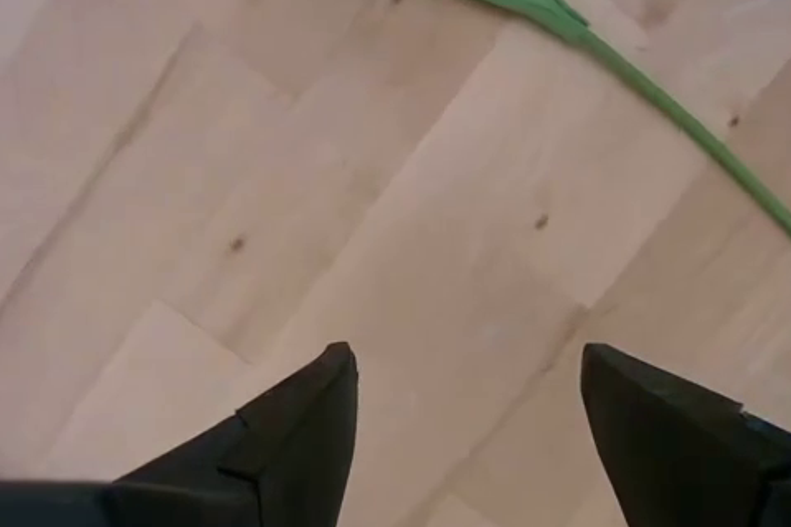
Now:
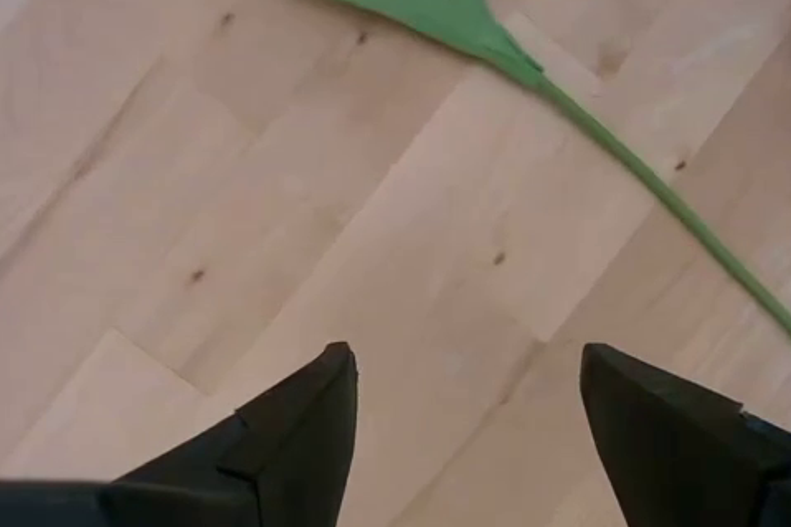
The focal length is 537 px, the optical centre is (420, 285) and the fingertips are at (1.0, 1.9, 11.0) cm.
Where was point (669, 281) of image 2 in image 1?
[724, 241]
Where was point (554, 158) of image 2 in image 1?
[598, 116]
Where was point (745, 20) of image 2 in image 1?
out of view
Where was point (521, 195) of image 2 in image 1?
[563, 156]
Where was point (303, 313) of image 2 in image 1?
[339, 283]
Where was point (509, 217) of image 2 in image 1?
[551, 177]
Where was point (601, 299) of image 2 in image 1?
[650, 262]
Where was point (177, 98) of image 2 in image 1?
[213, 66]
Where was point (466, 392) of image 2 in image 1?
[505, 362]
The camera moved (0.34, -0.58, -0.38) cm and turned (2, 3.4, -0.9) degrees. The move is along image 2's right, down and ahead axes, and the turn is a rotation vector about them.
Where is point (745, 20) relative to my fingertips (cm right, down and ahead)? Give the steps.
Match in image 1: out of view, so can't triangulate
Estimated depth ≈ 21.7 cm
Right of the camera ≈ 13.3 cm
Down from the camera ≈ -10.9 cm
Offset = (right, down, depth) − fingertips = (13.3, -10.9, 21.7) − (1.0, 1.9, 11.0) = (12.3, -12.8, 10.7) cm
Would closing now pinch that exact spot? no
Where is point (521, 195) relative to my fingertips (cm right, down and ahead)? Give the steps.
Match in image 1: (563, 156)
Lens distortion: small
Corrected for the turn = (563, 156) rotated by (-2, -3.4, 0.9) degrees = (530, 179)
Shift in y = 179 − 195 = -16 px
Pixels from centre = 179 − 285 = -106 px
Depth = (focal length × move down − pixels from centre × move ahead) ÷ shift = (537 × (-0.58) − (-106) × (-0.38)) ÷ (-16) = (-311.46 − 40.28) ÷ (-16) = -351.74 ÷ (-16) = 22.0 cm
Right of the camera = (x − centre x) × depth ÷ focal length = (521 − 420) × 22.0 ÷ 537 = 4.1 cm
Down from the camera = (y − centre y) × depth ÷ focal length = (195 − 285) × 22.0 ÷ 537 = -3.7 cm
Offset = (right, down, depth) − fingertips = (4.1, -3.7, 22.0) − (1.0, 1.9, 11.0) = (3.1, -5.6, 11.0) cm
Would closing now pinch that exact spot? no
